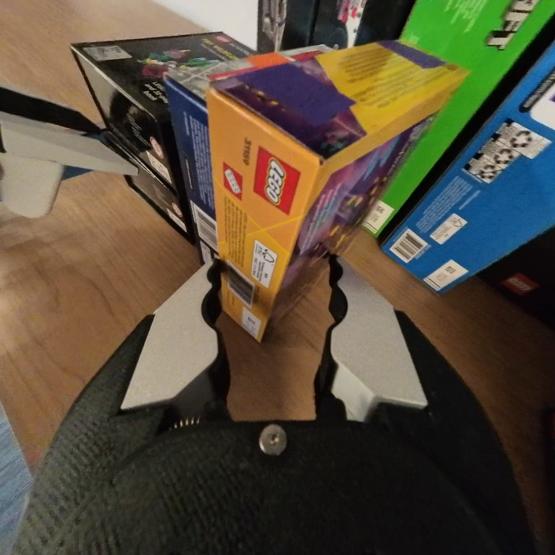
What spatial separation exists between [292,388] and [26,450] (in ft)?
0.530

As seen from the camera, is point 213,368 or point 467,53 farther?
point 467,53

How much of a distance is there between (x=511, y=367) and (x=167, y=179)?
1.064 feet

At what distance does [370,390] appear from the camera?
0.063 m

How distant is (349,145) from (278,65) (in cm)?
4.7

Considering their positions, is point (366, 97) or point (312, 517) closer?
point (312, 517)

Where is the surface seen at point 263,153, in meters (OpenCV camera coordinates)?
(-0.004, -0.035, 0.067)

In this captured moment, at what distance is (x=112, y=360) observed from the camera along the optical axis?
72mm

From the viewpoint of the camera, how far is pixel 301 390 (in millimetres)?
171

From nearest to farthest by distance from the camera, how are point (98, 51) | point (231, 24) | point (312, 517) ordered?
point (312, 517)
point (98, 51)
point (231, 24)

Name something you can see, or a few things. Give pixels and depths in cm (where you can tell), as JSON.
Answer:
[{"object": "blue box", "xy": [480, 195], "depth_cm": 16.8}, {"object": "wooden shelf", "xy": [75, 270], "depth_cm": 19.8}, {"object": "green box", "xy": [450, 105]}, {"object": "black boxes", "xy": [126, 99], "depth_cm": 14.3}, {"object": "navy box", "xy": [189, 144], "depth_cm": 9.7}]

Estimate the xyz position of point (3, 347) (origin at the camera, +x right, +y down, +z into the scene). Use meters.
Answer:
(-0.190, 0.048, 0.161)

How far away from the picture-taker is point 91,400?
0.062 m

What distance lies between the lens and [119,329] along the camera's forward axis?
0.582ft

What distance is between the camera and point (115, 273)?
0.661ft

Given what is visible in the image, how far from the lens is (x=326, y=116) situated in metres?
0.067

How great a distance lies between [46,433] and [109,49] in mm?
259

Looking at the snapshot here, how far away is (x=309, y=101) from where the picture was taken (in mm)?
70
